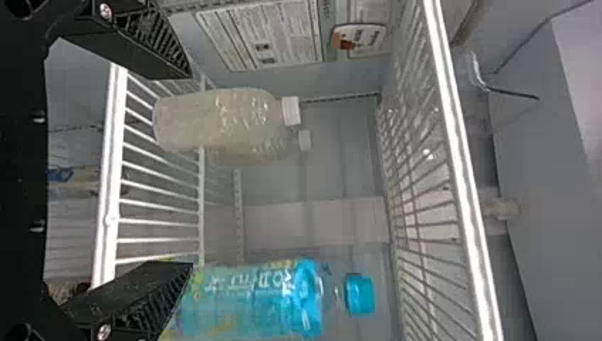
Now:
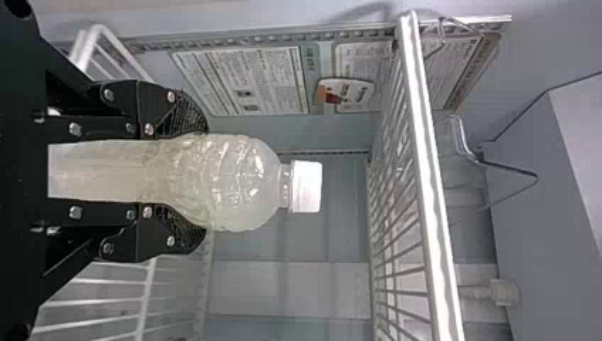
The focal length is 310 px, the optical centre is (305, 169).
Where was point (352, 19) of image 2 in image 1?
out of view
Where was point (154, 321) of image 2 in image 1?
[210, 256]
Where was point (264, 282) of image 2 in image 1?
[292, 220]
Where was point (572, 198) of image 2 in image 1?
[568, 118]
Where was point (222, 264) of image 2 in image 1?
[252, 209]
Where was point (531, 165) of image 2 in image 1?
[532, 93]
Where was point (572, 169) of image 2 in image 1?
[569, 93]
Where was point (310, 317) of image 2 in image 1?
[336, 245]
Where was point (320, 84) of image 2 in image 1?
[334, 32]
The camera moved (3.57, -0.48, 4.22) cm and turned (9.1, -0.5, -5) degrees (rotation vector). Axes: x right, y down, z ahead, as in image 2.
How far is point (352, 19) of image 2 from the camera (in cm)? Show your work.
Same point in image 1: out of view, so can't triangulate
Estimated depth ≈ 28.6 cm
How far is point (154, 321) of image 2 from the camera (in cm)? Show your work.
Same point in image 1: (210, 256)
Lens distortion: small
With the camera's turn undone = (210, 256) rotated by (-9.1, 0.5, 5) degrees = (198, 302)
Disparity in x = 198 - 154 = 44 px
Pixels from centre = 198 - 305 = -107 px
Depth = (focal length × move right - pixels from centre × move ahead) / disparity = (310 × 3.57 - (-107) × 4.22) / 44 = (1106.7 - (-451.54)) / 44 = 1558.24 / 44 = 35.4 cm
